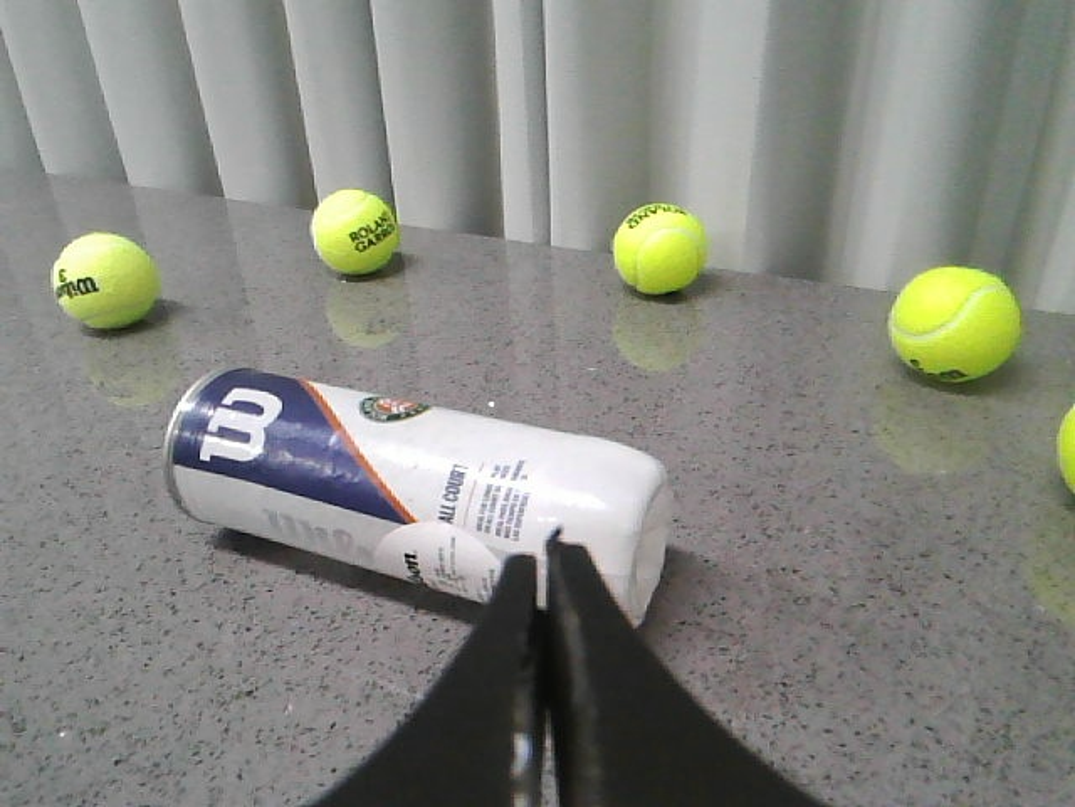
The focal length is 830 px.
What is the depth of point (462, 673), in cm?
8.2
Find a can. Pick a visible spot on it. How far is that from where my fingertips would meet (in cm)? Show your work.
Where the fingertips would meet: at (553, 611), depth ≈ 11.7 cm
Can: at (405, 488), depth ≈ 31.4 cm
Forward = object depth - fingertip depth = 31.4 - 11.7 = 19.7 cm
Right of the fingertips ≈ -5.1 cm
Down from the fingertips ≈ 0.8 cm
Straight-line distance = sqrt(forward^2 + right^2 + down^2) = sqrt(19.7^2 + (-5.1)^2 + 0.8^2) = 20.4 cm
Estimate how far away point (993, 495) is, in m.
0.400
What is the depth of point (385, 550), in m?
0.319
